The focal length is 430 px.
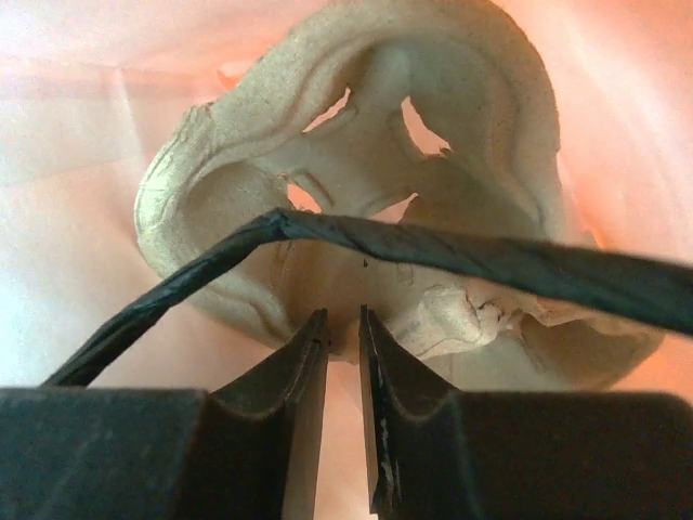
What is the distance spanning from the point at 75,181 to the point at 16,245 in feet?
0.184

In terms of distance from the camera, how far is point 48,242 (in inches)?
9.52

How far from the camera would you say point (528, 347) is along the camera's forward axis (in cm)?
15.1

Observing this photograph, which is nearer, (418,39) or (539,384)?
(418,39)

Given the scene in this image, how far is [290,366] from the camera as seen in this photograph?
0.092m

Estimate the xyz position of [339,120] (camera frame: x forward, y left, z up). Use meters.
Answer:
(0.118, 0.002, 0.040)

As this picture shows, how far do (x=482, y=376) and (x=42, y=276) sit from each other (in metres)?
0.248

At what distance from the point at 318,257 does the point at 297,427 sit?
0.080m

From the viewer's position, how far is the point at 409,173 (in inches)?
5.04

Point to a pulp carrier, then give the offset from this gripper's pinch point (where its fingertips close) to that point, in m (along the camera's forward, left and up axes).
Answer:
(368,130), offset (-0.028, -0.008, 0.057)

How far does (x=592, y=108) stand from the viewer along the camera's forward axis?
0.607ft

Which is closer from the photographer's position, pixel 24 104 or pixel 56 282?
pixel 24 104

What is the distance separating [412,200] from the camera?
0.432 feet

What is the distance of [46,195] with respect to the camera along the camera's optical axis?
9.22 inches

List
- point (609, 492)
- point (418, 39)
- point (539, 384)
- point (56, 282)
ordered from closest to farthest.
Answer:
point (609, 492)
point (418, 39)
point (539, 384)
point (56, 282)

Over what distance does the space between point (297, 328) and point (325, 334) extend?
0.022 meters

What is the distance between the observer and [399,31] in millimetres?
94

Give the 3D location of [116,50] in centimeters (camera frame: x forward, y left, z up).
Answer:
(20.2, 11.1, 10.3)
